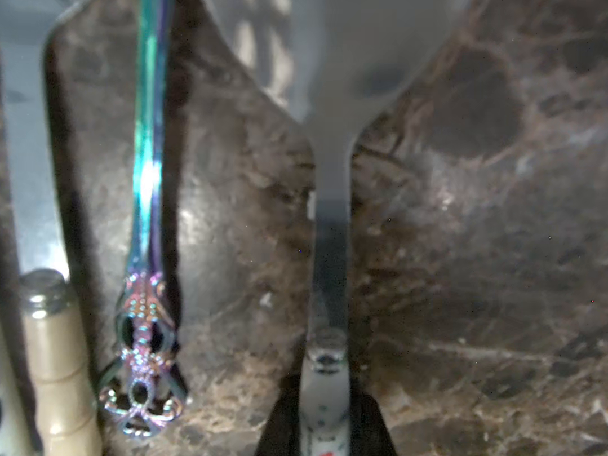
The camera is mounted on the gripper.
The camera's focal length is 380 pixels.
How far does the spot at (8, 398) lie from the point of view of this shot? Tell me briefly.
It's about 8.8 cm away.

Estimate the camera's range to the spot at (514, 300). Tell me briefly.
That's 8.1 cm.

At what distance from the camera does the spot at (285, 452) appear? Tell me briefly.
It's roughly 7.7 cm from the lens.

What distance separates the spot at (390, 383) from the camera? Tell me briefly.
The spot at (390, 383) sits about 9.6 cm away.

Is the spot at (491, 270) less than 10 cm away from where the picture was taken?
yep

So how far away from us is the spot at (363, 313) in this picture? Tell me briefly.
Roughly 8.4 cm from the viewpoint.

